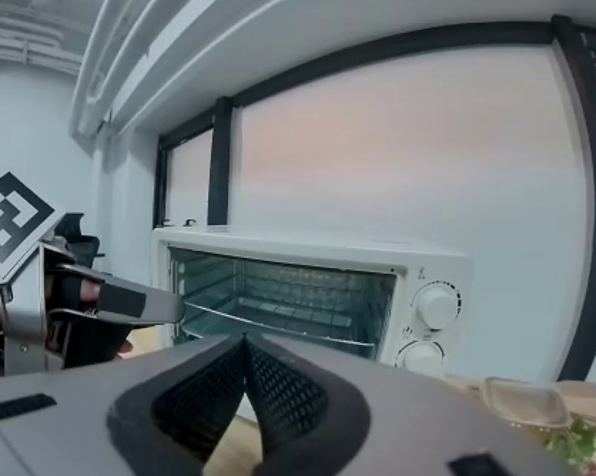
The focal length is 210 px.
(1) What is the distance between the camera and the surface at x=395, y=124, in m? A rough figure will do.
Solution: 0.74 m
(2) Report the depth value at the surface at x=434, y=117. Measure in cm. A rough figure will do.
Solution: 67 cm
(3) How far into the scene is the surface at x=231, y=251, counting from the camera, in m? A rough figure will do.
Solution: 0.26 m
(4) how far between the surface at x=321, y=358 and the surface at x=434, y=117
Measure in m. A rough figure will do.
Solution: 0.89 m
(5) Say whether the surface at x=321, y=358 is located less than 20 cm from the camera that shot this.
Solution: Yes
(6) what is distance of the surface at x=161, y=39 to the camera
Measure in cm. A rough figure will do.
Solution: 75 cm
